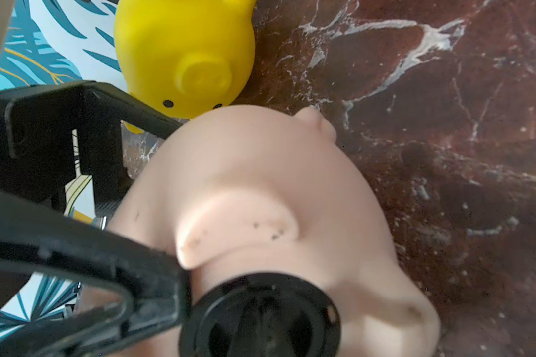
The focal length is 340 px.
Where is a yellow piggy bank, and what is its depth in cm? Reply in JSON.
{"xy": [182, 16], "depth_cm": 20.9}
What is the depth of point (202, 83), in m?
0.22
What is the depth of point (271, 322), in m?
0.08
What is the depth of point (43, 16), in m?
0.60
